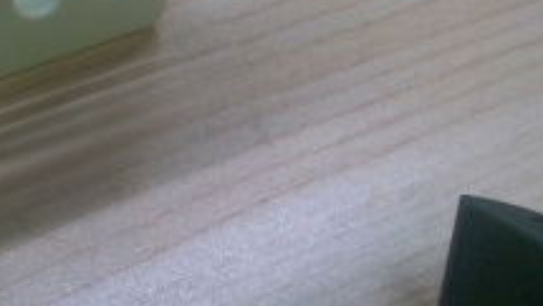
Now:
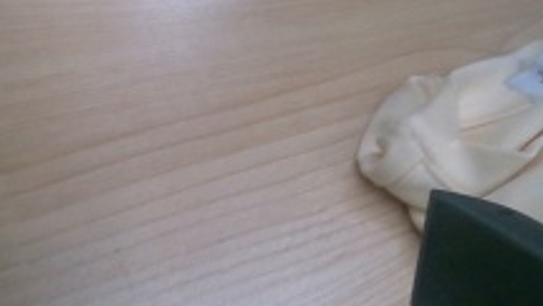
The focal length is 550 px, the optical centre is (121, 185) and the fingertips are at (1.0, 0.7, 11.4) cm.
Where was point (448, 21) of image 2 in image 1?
out of view
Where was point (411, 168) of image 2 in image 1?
out of view
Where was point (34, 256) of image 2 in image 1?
[249, 35]
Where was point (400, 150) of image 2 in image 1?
out of view
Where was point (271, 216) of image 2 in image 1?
out of view
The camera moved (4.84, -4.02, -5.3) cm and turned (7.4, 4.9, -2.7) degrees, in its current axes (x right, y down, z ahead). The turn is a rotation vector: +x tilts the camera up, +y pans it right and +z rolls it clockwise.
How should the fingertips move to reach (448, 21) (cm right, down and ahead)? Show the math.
Same point in image 1: out of view, so can't triangulate
Depth by eye ≈ 28.0 cm
Right of the camera ≈ 16.8 cm
Down from the camera ≈ -8.4 cm
From the fingertips = (right, down, depth) - fingertips = (16.8, -8.4, 28.0) - (1.0, 0.7, 11.4) = (15.8, -9.1, 16.6) cm
Between the fingers? no
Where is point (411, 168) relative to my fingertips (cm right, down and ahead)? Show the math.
Same point in image 1: out of view, so can't triangulate
Depth by eye ≈ 19.5 cm
Right of the camera = (x - centre x) * depth / focal length = (411 - 121) * 19.5 / 550 = 10.3 cm
Down from the camera = (y - centre y) * depth / focal length = (168 - 185) * 19.5 / 550 = -0.6 cm
From the fingertips = (right, down, depth) - fingertips = (10.3, -0.6, 19.5) - (1.0, 0.7, 11.4) = (9.3, -1.3, 8.1) cm
Between the fingers? no
